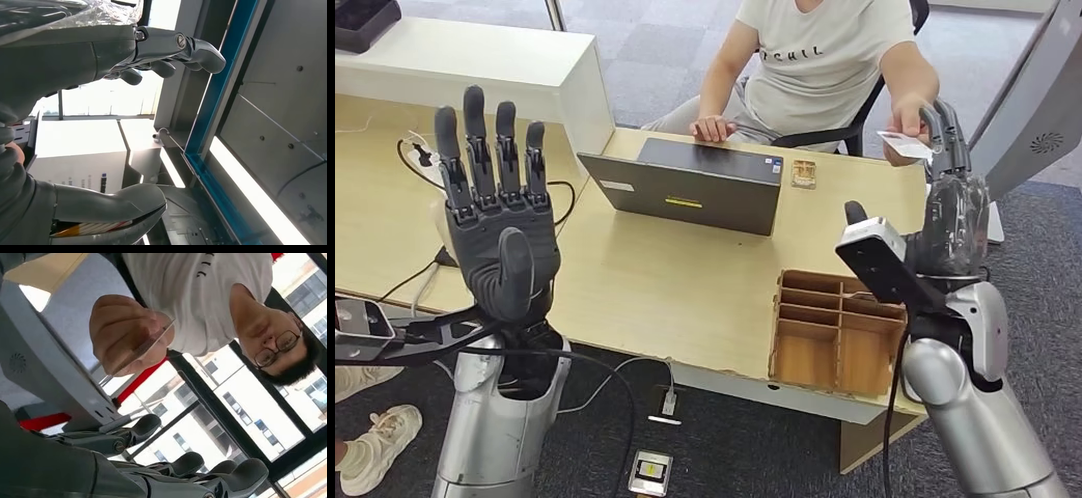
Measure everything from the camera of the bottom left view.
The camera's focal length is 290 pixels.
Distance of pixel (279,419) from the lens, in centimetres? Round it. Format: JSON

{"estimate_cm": 351}

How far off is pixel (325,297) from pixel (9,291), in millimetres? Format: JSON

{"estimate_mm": 3217}

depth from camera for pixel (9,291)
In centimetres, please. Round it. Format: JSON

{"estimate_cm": 153}

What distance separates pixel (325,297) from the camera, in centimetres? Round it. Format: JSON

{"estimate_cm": 329}

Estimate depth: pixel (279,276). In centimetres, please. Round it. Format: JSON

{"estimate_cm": 347}

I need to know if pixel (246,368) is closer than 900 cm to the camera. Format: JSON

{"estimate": true}

